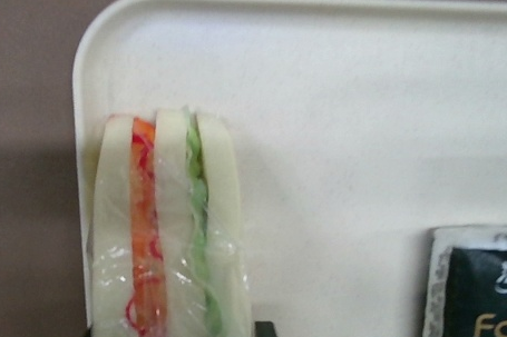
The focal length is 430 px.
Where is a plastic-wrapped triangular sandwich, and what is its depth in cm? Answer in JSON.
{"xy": [171, 295], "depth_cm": 13.3}
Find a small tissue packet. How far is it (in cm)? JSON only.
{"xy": [501, 316], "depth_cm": 17.5}
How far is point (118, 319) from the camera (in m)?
0.129
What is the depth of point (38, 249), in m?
0.188
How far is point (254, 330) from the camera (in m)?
0.148
